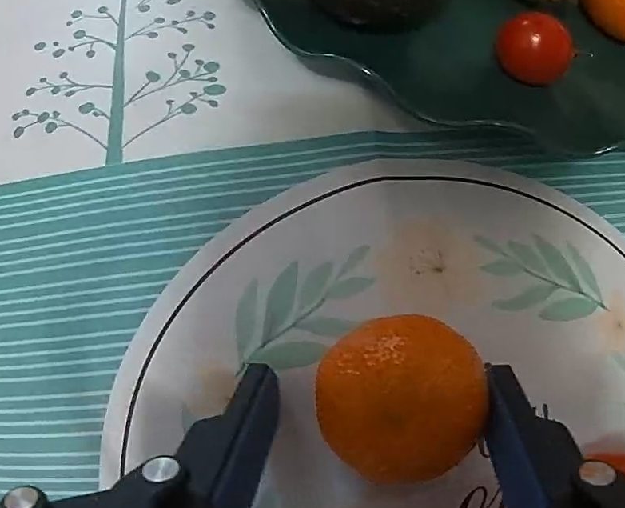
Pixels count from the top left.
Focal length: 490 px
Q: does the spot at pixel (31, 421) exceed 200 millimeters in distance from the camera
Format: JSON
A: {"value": false}
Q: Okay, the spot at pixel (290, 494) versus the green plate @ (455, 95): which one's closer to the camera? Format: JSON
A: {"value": "spot at pixel (290, 494)"}
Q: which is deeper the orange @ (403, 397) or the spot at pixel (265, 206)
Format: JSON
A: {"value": "spot at pixel (265, 206)"}
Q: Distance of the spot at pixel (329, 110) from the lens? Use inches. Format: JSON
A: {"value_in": 6.4}
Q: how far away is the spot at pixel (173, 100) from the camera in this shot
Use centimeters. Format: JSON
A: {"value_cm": 16.1}
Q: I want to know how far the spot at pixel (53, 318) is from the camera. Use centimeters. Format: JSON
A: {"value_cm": 13.3}
